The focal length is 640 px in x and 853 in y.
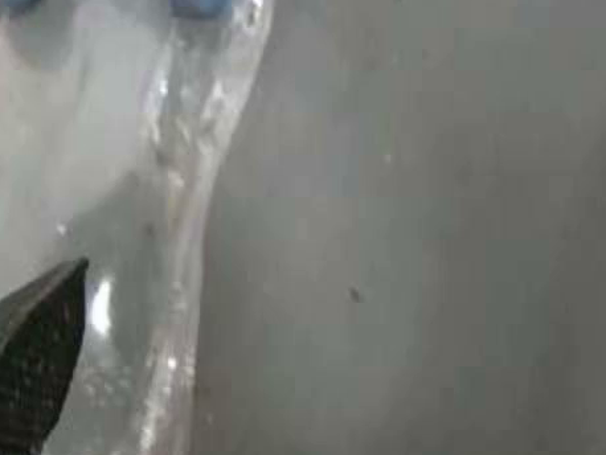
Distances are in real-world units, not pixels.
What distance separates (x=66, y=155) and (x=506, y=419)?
4.66 inches

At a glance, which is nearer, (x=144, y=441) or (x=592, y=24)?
(x=144, y=441)

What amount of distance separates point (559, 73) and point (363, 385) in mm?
90

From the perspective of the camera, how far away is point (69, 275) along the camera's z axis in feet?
0.369

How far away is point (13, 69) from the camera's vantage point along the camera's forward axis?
0.561 feet

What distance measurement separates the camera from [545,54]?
184 millimetres

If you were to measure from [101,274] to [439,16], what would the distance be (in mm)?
108

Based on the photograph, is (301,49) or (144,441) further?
(301,49)

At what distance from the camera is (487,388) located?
0.492ft

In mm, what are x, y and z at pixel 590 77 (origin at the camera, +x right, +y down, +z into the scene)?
(81, -32, 182)

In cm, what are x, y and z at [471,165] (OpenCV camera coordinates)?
(4.4, -1.2, 17.0)

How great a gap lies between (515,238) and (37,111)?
0.126m

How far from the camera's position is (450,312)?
0.510 feet

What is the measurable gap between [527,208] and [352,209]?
46mm

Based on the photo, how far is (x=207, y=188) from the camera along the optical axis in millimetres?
163

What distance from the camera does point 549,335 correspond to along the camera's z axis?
155 mm

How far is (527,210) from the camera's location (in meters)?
0.166

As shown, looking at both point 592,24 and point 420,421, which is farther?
point 592,24

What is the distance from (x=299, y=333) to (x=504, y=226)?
57mm

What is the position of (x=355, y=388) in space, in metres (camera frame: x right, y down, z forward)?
(0.012, 0.028, 0.148)

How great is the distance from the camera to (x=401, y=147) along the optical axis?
0.559ft
